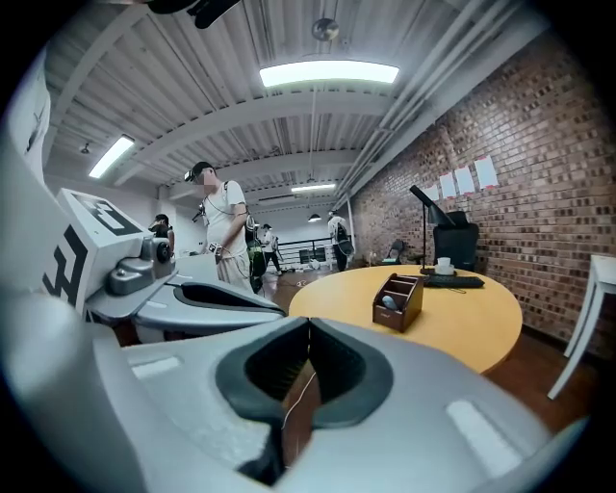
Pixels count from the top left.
Depth to the point at <316, 169>, please.
=> ~3.81 m
Judging from the image, how far is the point at <413, 142> from the box ahead at pixel <397, 301>?
=> ~2.61 m
closer one? the box ahead at pixel <397, 301> / the point at <413, 142>
=> The box ahead at pixel <397, 301>
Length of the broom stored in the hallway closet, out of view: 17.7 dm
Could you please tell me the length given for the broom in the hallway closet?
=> The broom's length is given as 17.7 dm.
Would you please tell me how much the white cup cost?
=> I'm sorry, but the cup's price can't be told from a photo.
I'd like the distance from the camera to the point at <376, 190>.
=> ~3.23 m
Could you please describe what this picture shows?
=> A wide-angle view past a gray gripper shows a room with a yellow round-edged table holding a brown organizer, a white cup and a keyboard, with a brick wall on the right and several people standing in the background.
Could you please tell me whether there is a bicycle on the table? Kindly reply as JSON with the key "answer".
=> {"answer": "no"}
